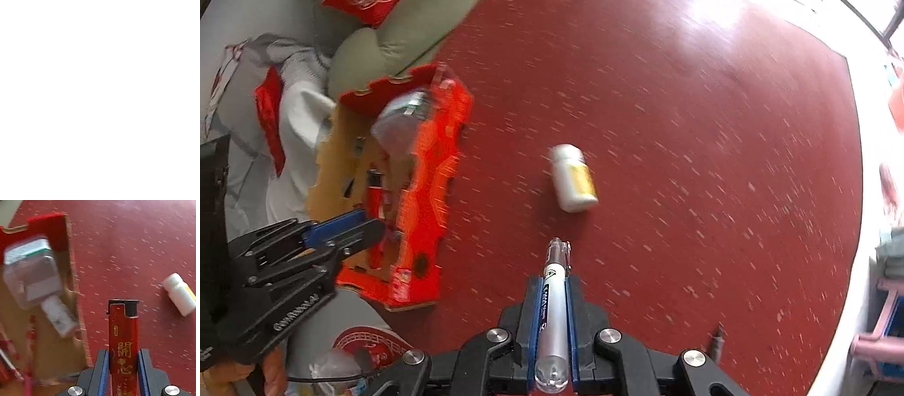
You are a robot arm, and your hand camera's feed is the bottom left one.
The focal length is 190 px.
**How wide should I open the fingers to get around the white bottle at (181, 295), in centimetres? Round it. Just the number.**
4

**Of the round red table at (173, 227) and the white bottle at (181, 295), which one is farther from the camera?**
round red table

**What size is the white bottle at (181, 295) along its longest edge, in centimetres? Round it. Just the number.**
7

